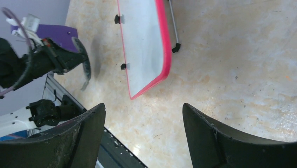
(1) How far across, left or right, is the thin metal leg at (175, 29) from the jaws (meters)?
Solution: right by 0.069 meters
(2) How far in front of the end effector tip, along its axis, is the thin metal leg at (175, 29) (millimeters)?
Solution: about 258 millimeters
